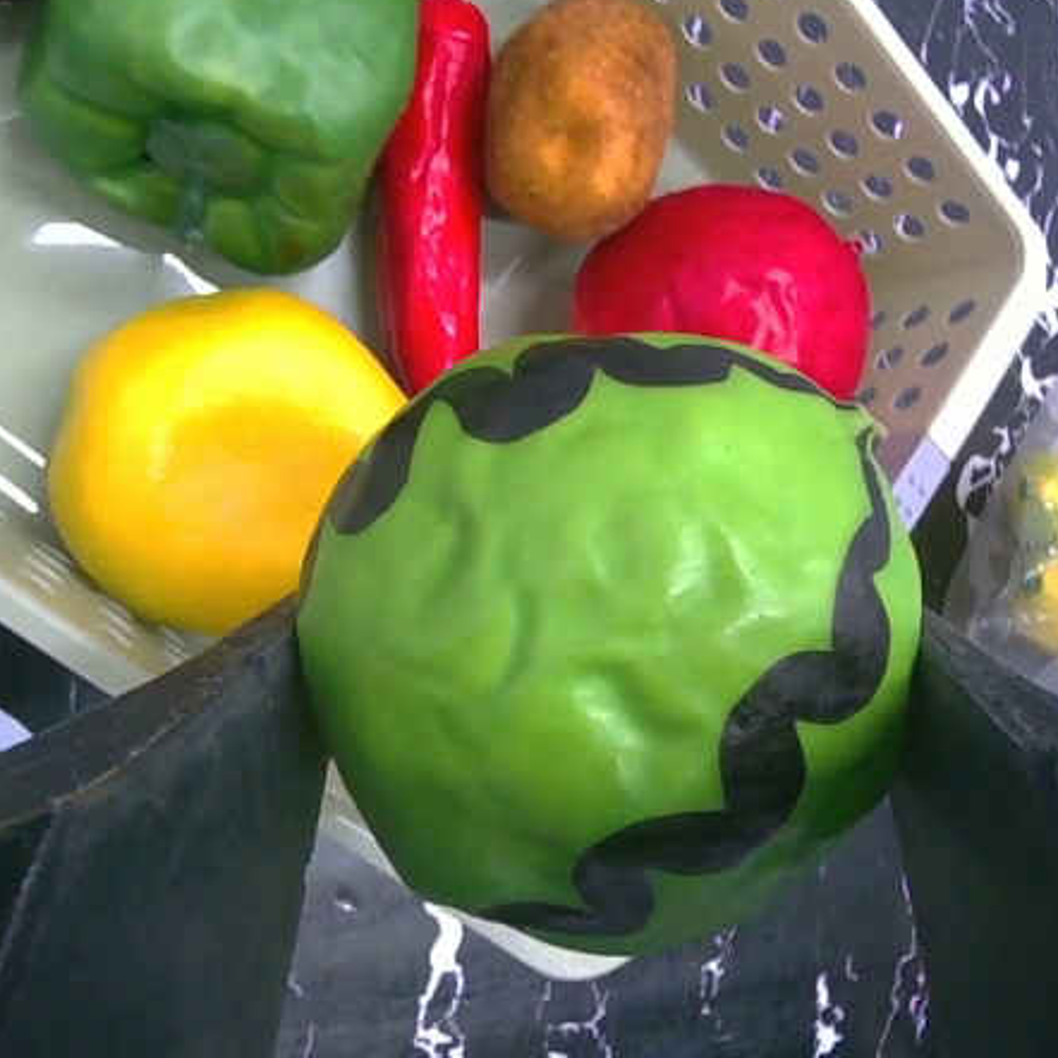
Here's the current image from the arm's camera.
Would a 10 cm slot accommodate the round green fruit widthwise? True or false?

true

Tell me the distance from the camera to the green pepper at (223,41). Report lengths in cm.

Its depth is about 18.2 cm.

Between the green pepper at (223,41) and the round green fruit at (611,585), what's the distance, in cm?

Best guess: 13.9 cm.

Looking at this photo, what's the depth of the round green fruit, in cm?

Maybe 10.1 cm.

